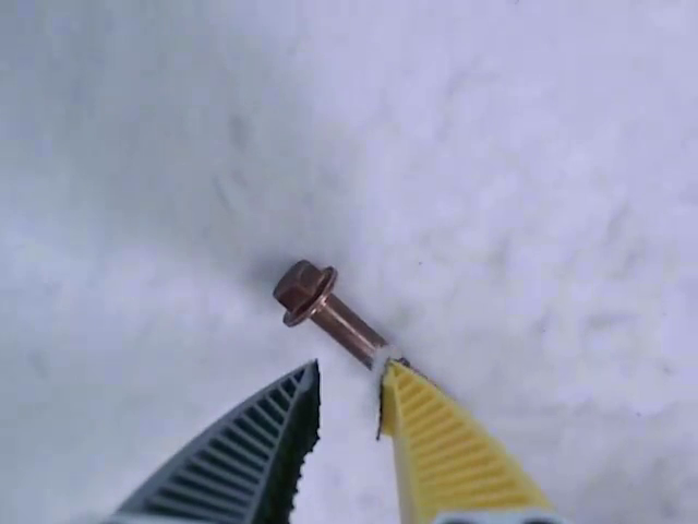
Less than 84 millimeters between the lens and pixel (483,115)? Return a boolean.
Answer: false
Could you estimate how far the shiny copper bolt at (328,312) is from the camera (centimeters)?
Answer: 13.4
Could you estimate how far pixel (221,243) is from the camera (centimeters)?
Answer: 13.4
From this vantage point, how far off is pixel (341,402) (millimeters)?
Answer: 156
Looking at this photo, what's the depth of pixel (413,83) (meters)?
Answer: 0.121
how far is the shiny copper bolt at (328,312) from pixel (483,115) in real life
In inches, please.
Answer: 2.5
